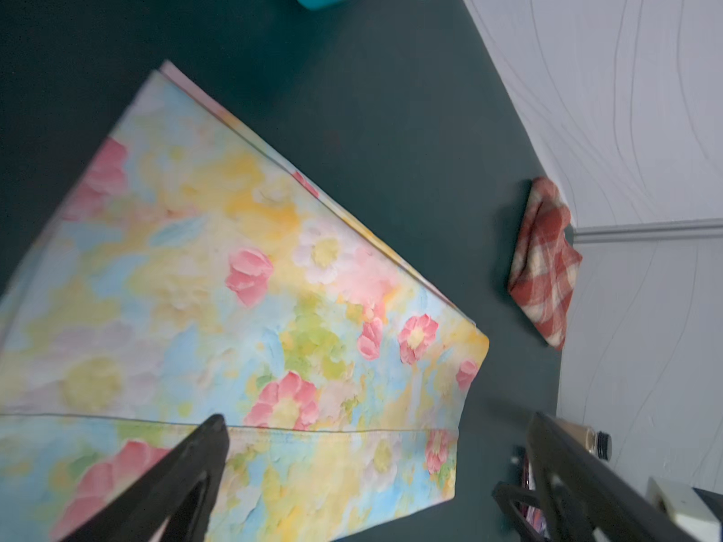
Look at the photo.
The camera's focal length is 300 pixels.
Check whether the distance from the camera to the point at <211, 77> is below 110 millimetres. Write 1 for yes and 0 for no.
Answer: 0
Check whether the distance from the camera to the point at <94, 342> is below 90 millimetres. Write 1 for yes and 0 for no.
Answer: 0
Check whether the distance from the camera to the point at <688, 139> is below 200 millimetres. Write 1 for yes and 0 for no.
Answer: 0
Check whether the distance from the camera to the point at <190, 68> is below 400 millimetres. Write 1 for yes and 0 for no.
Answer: 1
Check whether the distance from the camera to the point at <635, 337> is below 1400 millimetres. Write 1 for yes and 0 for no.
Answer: 1
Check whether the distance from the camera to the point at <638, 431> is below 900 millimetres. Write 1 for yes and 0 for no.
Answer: 1
